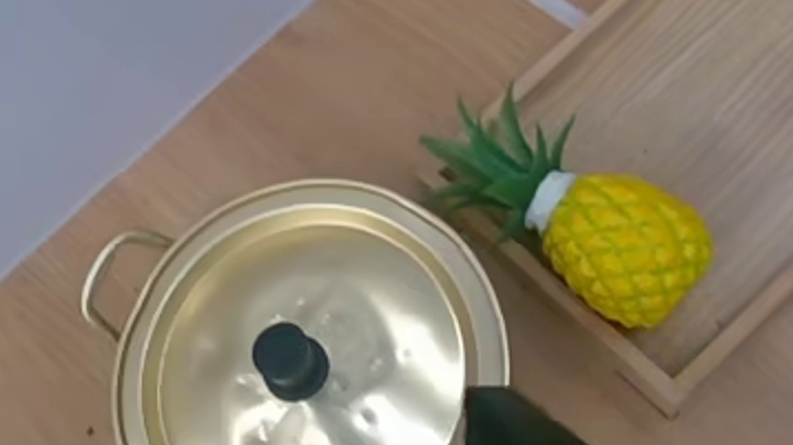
Can I get the width of the black knob seen at (289, 361) (millimeters)? A rough figure will do.
25 millimetres.
